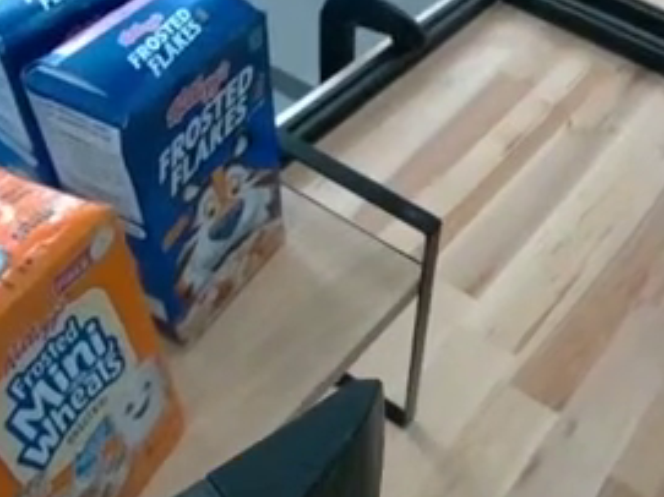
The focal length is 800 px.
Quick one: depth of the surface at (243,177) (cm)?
about 32.4 cm
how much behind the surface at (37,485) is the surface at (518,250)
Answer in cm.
about 32.6 cm
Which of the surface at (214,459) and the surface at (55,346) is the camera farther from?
the surface at (214,459)
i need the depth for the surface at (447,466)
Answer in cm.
about 45.9 cm
